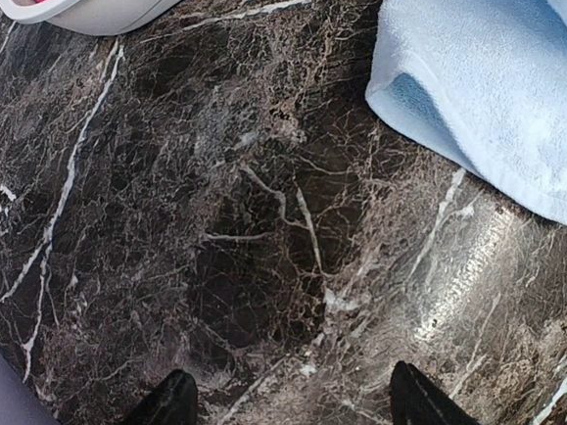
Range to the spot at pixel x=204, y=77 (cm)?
18.8 centimeters
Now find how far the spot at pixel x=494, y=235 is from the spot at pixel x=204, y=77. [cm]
19.2 centimeters
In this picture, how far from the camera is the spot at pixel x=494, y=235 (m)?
0.163 meters
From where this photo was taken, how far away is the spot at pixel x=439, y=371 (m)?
0.164 meters
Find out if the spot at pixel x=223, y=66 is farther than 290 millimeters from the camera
no
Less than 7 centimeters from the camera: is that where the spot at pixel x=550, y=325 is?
no
